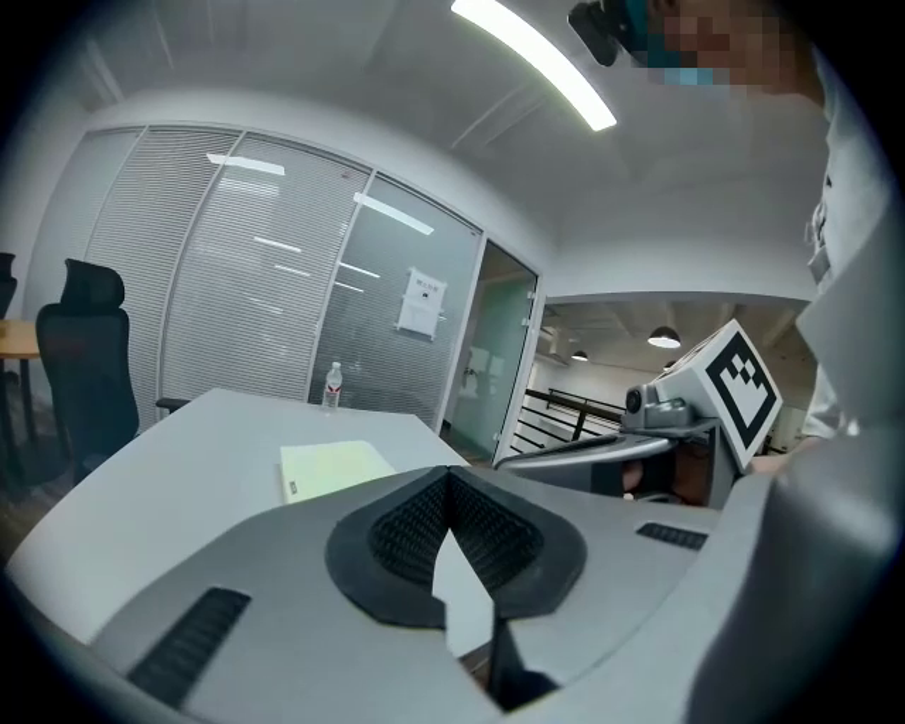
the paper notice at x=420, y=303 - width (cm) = 31
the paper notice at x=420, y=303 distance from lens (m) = 1.58
